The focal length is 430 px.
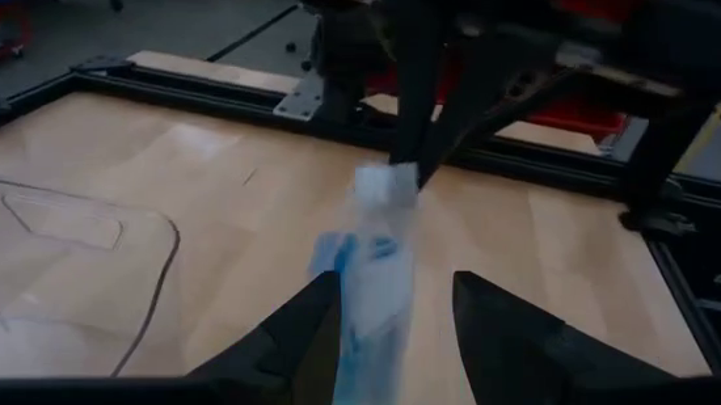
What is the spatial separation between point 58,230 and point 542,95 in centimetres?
48.1

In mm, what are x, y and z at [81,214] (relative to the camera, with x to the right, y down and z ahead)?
(-251, 11, 377)

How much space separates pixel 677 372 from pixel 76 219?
0.504 metres

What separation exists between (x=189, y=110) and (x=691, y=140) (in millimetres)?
585

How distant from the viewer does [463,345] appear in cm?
9.5

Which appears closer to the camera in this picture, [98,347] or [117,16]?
[98,347]

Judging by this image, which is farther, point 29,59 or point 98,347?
point 29,59

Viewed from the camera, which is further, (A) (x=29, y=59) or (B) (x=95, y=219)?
(A) (x=29, y=59)

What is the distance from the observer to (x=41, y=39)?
2.855 meters

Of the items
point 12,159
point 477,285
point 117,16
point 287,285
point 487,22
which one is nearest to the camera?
point 477,285

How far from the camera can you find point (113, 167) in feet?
1.451

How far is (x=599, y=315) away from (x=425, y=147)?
27.0 cm

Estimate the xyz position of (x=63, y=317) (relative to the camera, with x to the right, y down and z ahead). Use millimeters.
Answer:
(-206, 80, 288)

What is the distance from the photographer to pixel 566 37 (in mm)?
163

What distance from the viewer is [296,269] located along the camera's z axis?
35.1cm

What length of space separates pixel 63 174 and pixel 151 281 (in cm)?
19.0

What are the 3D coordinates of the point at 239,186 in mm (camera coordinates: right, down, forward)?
(-125, -16, 439)

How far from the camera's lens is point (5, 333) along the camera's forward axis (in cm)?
27.2

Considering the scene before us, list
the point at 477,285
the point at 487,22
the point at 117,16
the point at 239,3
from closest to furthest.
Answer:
the point at 477,285 → the point at 487,22 → the point at 117,16 → the point at 239,3

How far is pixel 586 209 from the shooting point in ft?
1.575

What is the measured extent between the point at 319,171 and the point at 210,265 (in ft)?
0.587

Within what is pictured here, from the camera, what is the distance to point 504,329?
75mm

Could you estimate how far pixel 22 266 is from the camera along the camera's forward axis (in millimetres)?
320
